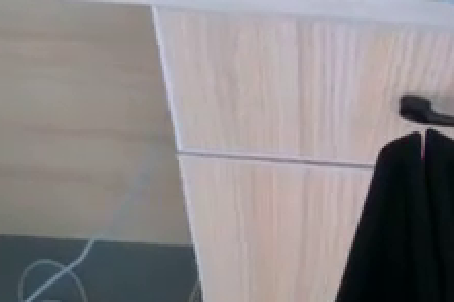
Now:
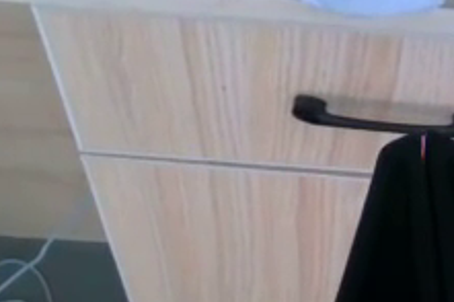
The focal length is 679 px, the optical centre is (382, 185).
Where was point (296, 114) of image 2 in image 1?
[403, 113]
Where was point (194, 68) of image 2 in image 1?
[302, 69]
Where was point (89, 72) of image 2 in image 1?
[200, 73]
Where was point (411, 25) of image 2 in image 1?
out of view
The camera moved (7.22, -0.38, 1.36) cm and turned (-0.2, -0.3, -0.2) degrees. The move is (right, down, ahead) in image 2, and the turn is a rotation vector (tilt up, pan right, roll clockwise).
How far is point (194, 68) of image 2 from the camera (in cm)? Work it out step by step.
Match in image 1: (302, 69)
Lens distortion: small
Corrected for the turn = (302, 69) rotated by (0.2, 0.3, 0.2) degrees = (306, 66)
Disparity in x = 306 - 194 = 112 px
Pixels from centre = 306 - 382 = -76 px
Depth = (focal length * move right - pixels from centre * move ahead) / disparity = (679 * 7.22 - (-76) * 1.36) / 112 = (4902.38 - (-103.36)) / 112 = 5005.74 / 112 = 44.7 cm
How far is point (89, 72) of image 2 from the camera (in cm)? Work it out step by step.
Match in image 1: (200, 73)
Lens distortion: small
Corrected for the turn = (200, 73) rotated by (0.2, 0.3, 0.2) degrees = (204, 70)
Disparity in x = 204 - 89 = 115 px
Pixels from centre = 204 - 382 = -178 px
Depth = (focal length * move right - pixels from centre * move ahead) / disparity = (679 * 7.22 - (-178) * 1.36) / 115 = (4902.38 - (-242.08)) / 115 = 5144.46 / 115 = 44.7 cm
